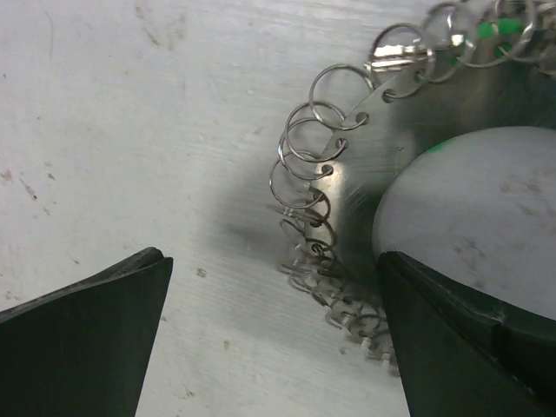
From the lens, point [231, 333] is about 193mm away.
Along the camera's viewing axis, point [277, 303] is 177mm out.
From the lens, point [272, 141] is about 149mm away.
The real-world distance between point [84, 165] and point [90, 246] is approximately 46mm.
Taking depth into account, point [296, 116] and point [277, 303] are 87mm apart.
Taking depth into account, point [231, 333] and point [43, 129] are 138mm apart.
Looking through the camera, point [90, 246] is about 204mm away.
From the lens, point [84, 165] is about 185mm away.
